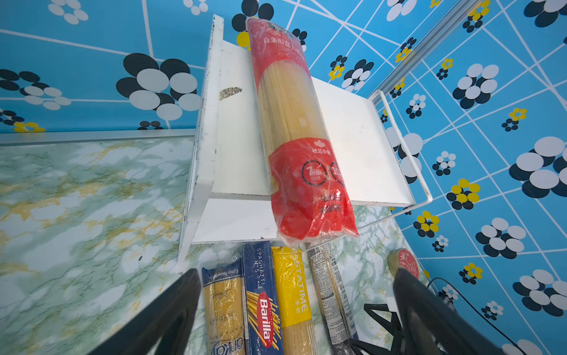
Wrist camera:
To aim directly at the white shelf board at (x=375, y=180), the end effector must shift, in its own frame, down.
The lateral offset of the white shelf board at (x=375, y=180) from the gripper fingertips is 4.4 in right.
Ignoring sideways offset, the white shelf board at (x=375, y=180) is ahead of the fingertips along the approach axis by 6.7 in.
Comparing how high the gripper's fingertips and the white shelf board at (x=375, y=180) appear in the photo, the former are lower.
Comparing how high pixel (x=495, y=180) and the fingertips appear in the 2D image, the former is higher.
